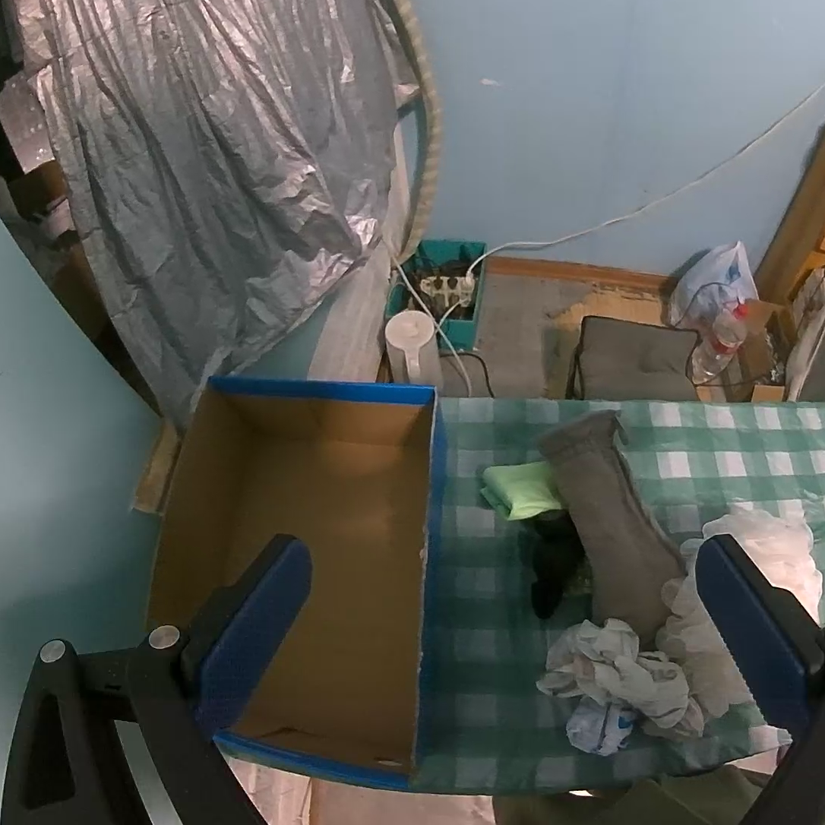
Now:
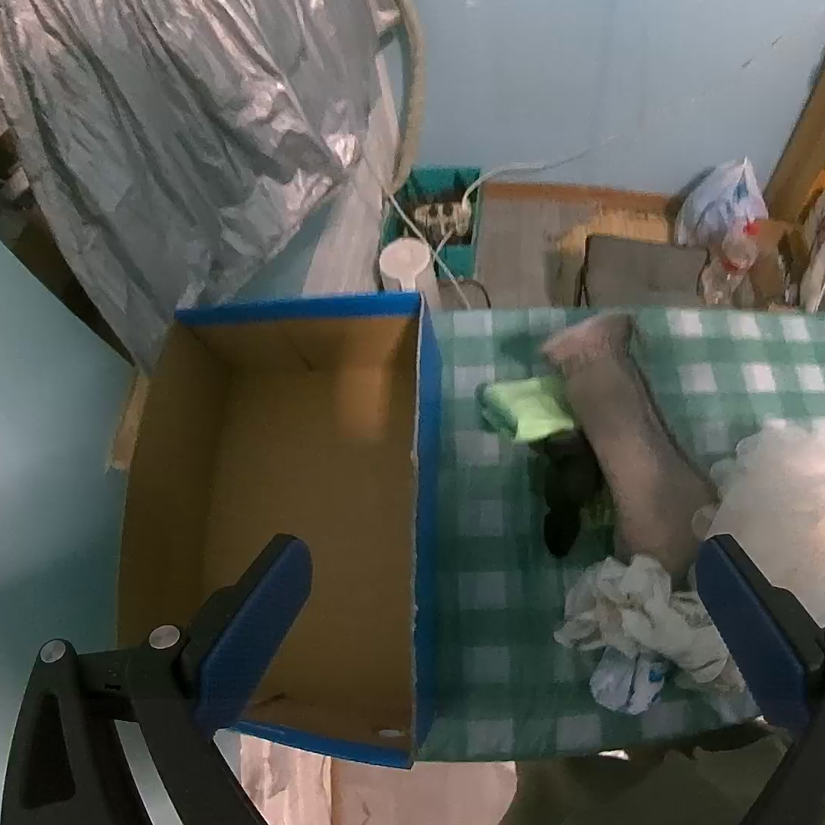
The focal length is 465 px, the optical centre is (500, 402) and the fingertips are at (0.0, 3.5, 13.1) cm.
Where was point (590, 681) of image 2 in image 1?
[567, 726]
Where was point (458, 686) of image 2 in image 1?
[450, 727]
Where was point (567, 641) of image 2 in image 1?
[548, 690]
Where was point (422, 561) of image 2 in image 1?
[427, 616]
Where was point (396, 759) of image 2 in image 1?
[397, 782]
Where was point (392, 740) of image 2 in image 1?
[392, 767]
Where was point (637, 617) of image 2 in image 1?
[609, 671]
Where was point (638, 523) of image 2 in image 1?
[613, 592]
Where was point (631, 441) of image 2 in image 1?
[610, 522]
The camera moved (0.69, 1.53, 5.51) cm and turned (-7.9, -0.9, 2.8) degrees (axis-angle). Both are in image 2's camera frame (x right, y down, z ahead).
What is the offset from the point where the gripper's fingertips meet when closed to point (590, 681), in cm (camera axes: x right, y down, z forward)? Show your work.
In image 1: (567, 726)
Lens distortion: too large to triangulate
Depth by eye ≈ 27.7 cm
Right of the camera ≈ 6.3 cm
Down from the camera ≈ 19.4 cm
Offset = (right, down, depth) − fingertips = (6.3, 19.4, 27.7) − (0.0, 3.5, 13.1) = (6.3, 15.9, 14.6) cm
Would the fingertips close on that exact spot? no
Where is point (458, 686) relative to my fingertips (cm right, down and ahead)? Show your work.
In image 1: (450, 727)
Lens distortion: too large to triangulate
Depth by eye ≈ 30.7 cm
Right of the camera ≈ -3.2 cm
Down from the camera ≈ 21.7 cm
Offset = (right, down, depth) − fingertips = (-3.2, 21.7, 30.7) − (0.0, 3.5, 13.1) = (-3.2, 18.2, 17.6) cm
Would the fingertips close on that exact spot? no
